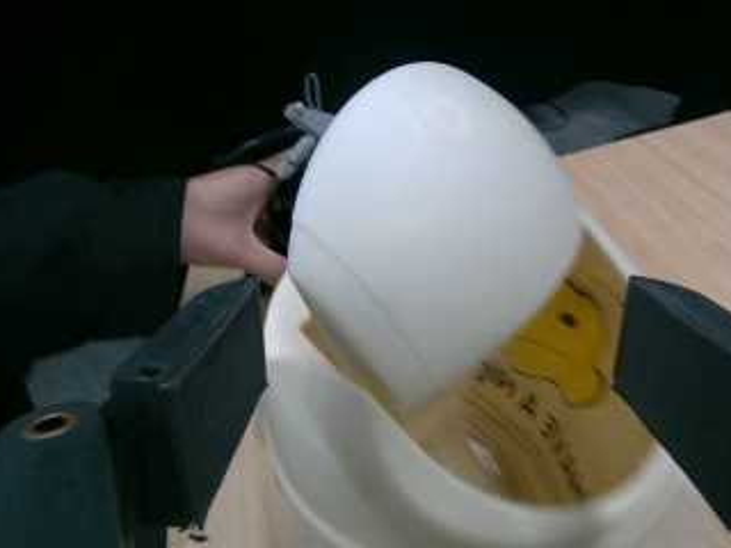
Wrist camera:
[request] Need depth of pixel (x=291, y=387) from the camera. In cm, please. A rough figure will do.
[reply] 13 centimeters, roughly.
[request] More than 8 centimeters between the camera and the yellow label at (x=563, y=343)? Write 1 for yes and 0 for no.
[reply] 1
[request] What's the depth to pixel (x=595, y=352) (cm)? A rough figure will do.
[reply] About 19 centimeters.
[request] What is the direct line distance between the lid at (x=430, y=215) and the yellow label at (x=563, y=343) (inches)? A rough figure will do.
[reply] About 5 inches.
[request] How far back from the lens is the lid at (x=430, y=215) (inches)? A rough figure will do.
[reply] 4 inches, roughly.
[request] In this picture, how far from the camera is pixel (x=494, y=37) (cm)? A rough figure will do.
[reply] About 136 centimeters from the camera.
